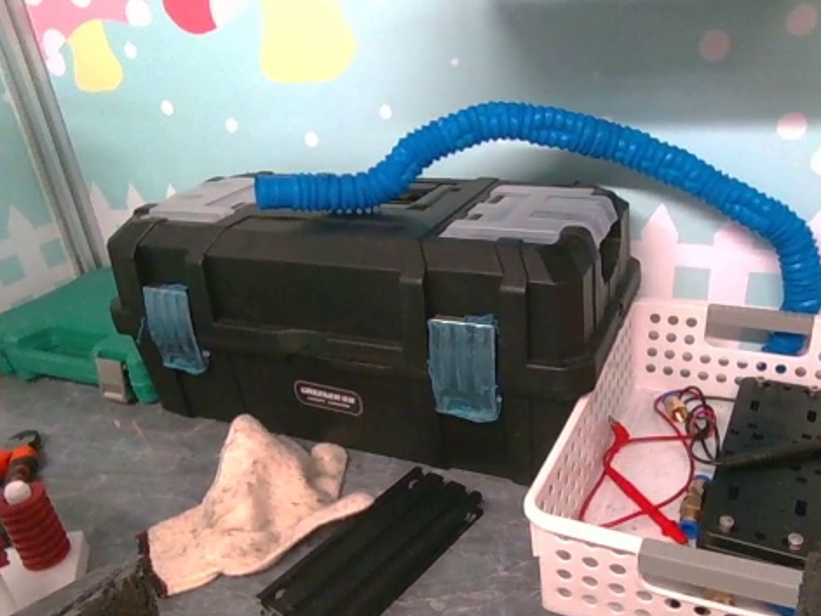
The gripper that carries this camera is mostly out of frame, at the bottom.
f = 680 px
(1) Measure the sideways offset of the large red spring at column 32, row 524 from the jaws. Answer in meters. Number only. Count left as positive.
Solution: 0.26
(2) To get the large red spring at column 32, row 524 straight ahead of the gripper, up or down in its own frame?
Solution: down
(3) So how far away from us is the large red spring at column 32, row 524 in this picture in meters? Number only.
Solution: 0.40
